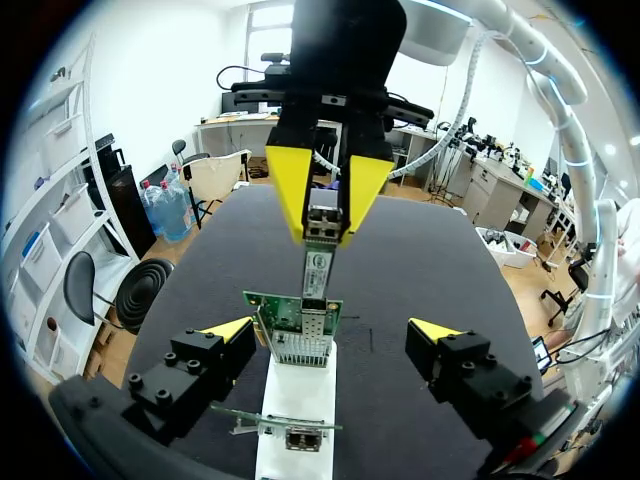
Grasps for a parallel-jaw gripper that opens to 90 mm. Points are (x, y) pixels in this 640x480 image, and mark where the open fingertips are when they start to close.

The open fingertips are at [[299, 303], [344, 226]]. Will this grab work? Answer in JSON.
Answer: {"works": true}

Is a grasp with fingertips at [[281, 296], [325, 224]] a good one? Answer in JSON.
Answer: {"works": true}

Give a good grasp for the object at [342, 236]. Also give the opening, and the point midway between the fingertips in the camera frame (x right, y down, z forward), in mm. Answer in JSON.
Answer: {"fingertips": [[264, 278], [366, 235]], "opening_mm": 74, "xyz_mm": [-4, 6, 123]}

